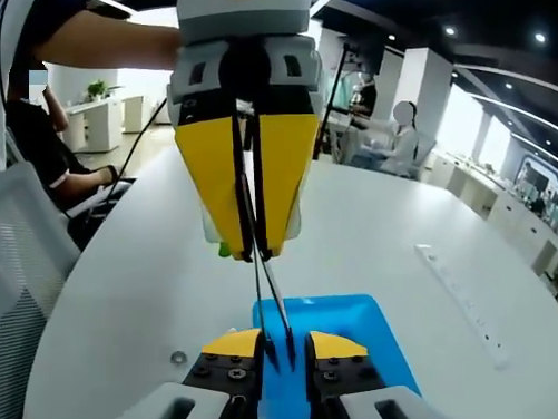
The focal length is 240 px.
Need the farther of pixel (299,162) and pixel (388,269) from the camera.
pixel (388,269)

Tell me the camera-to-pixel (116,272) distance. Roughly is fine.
0.23 m

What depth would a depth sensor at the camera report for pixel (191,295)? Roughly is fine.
0.24 m

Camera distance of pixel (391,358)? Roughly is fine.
0.16 m

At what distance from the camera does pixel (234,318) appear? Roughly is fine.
0.22 m

